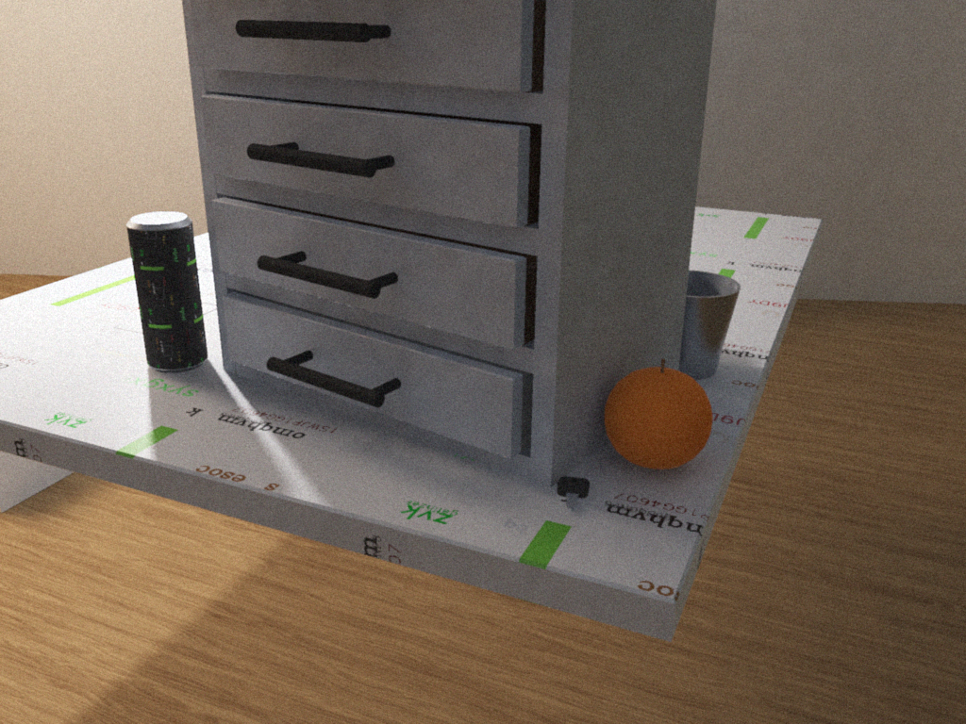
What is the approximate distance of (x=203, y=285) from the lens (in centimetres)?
101.2

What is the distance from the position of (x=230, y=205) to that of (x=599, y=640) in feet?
3.275

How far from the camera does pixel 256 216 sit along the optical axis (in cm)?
67.4

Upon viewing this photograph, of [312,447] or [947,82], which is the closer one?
[312,447]

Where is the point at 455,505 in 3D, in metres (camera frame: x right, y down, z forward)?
(-0.018, 0.095, 0.575)

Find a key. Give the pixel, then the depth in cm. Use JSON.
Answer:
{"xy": [573, 490], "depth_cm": 58.7}

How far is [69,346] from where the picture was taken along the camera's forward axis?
831mm

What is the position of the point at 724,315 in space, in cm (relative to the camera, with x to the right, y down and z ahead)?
(20.6, -4.0, 74.5)

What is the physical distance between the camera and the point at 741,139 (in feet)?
9.412

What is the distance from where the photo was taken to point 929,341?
8.791ft

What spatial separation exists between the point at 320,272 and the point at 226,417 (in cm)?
16.7

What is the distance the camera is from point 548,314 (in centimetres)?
55.4

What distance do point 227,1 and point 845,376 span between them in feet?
7.138

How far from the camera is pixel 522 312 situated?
22.15 inches

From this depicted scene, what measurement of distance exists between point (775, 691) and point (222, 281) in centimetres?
103.4

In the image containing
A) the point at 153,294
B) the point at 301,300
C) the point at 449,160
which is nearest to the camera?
the point at 449,160

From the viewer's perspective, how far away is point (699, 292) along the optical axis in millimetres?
802

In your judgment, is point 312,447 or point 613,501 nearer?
point 613,501
